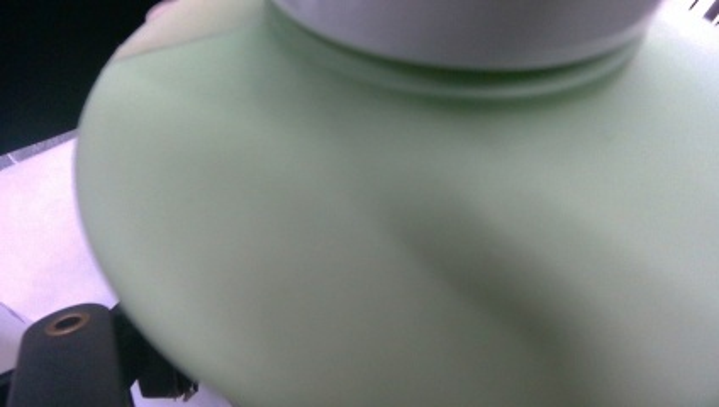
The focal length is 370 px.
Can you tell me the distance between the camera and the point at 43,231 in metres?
0.30

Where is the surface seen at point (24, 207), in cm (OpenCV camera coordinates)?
(-28.3, 0.4, 30.9)

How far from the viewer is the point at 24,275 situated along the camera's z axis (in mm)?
272

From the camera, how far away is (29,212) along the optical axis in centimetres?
30.7

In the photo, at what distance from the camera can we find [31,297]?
26.2cm

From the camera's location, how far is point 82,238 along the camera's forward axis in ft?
0.97

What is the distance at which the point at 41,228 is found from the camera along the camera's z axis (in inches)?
11.74

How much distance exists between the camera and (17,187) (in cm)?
32.2

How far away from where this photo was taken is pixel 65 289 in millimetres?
267

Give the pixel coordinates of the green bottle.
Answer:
(407,219)

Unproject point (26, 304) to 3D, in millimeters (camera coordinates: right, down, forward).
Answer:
(-235, 72, 258)
